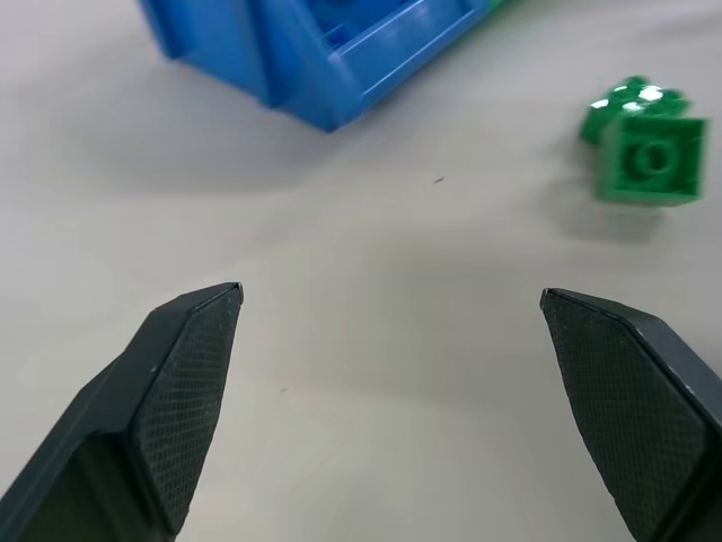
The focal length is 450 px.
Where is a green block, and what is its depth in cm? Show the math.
Pixel: (650, 153)
Opposite edges: (647, 203), (655, 117)
Size in the image = sqrt((655 - 647)^2 + (203 - 117)^2) = 86 px
Actual size ≈ 3.6 cm
Distance = focal length * actual size / size in the image = 450 * 3.6 / 86 = 18.8 cm
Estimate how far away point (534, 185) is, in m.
0.193
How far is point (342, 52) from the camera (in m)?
0.189
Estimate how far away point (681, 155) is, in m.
0.175
